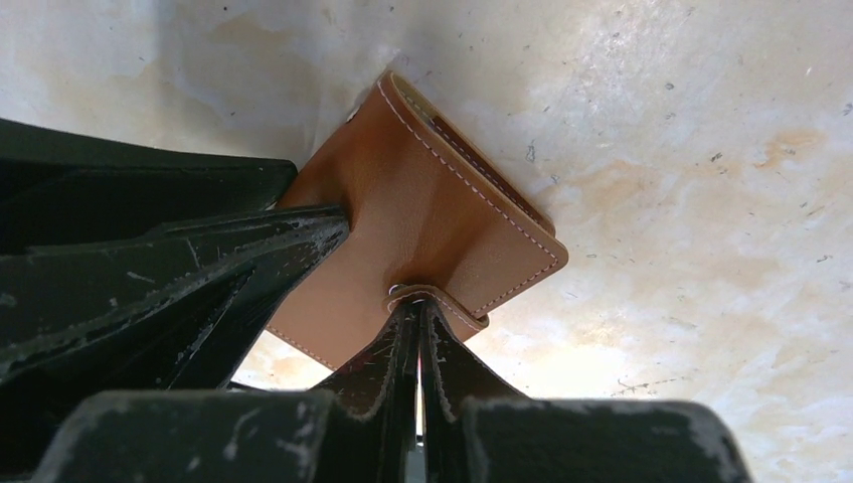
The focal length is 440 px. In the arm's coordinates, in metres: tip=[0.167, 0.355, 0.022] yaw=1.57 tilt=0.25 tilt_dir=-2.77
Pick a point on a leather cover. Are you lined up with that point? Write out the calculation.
Leather cover: at (452, 238)
Going straight down, the gripper lands at: (420, 270)
Error right in the picture: about 0.011 m
Error up in the picture: about 0.028 m
Picture right, in the arm's axes = (cos(yaw), sin(yaw)) = (cos(1.57), sin(1.57)) = (0.001, 1.000)
Picture up, in the arm's axes = (-sin(yaw), cos(yaw)) = (-1.000, 0.001)
Move = error right * picture right + error up * picture up = 0.011 * (0.001, 1.000) + 0.028 * (-1.000, 0.001) = (-0.028, 0.011) m
Goal = tip + move = (0.167, 0.355) + (-0.028, 0.011) = (0.139, 0.366) m
Length of the move = sqrt((-0.028)^2 + 0.011^2) = 0.030 m
Lined up (within 0.02 m)? 0.030 >= 0.02, so no
